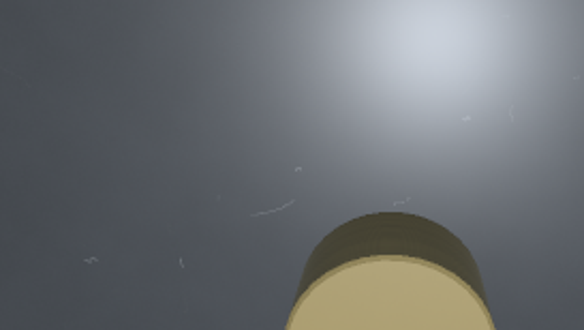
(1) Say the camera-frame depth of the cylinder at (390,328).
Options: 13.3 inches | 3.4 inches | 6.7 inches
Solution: 6.7 inches
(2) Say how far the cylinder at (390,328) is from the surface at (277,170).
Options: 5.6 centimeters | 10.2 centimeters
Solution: 5.6 centimeters
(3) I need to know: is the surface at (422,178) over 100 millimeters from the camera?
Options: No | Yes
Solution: Yes
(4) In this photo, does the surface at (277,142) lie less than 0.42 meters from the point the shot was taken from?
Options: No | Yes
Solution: Yes
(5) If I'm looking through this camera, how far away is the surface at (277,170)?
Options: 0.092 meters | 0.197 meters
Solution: 0.197 meters
